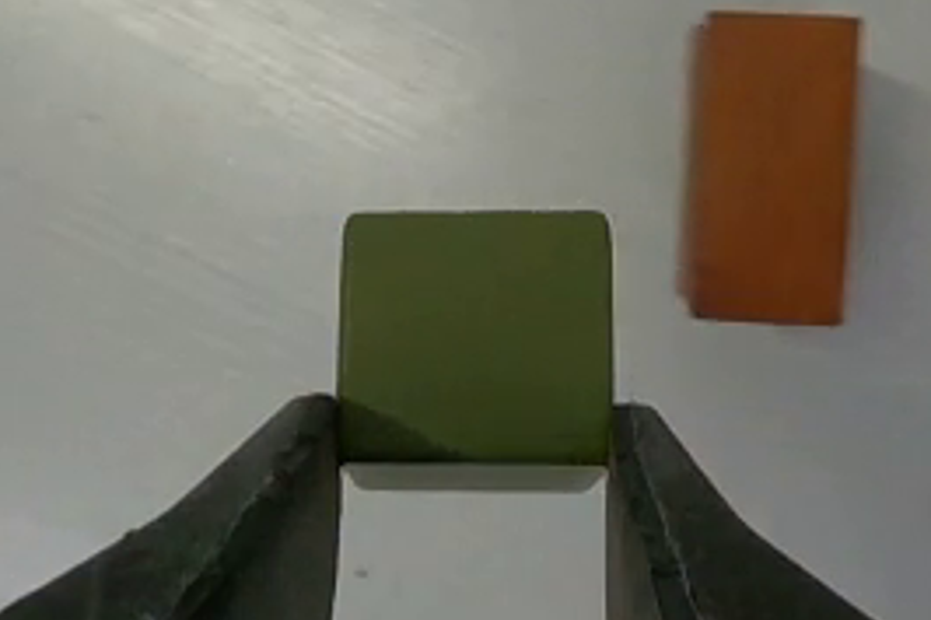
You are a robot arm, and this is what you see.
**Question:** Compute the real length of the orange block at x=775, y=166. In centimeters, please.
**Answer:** 6.0

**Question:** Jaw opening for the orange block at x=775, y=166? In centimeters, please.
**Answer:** 3.2

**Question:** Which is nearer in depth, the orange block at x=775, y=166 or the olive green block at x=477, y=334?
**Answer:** olive green block

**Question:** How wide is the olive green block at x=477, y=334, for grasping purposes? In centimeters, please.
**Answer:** 2.9

